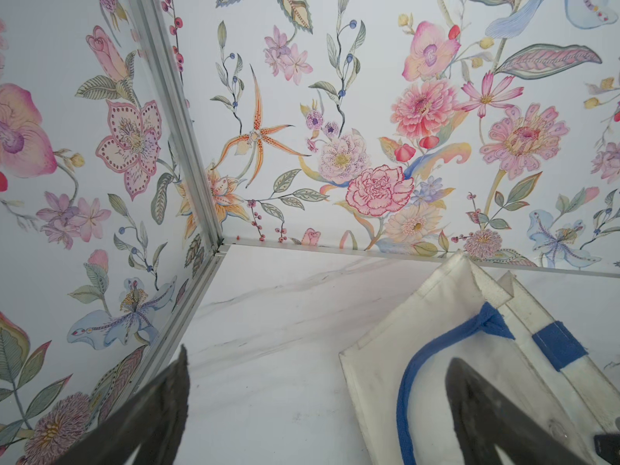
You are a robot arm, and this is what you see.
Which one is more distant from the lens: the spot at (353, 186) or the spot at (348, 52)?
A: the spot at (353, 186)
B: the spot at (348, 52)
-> A
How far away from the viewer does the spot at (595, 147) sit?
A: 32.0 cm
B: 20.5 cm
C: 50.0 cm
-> C
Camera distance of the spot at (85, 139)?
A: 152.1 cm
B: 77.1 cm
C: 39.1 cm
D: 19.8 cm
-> C
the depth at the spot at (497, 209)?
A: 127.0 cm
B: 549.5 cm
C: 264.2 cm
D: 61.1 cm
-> D
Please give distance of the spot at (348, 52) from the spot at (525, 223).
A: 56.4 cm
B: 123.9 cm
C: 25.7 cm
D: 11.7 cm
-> A
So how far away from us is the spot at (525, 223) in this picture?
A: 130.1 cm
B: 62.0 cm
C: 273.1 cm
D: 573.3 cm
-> B
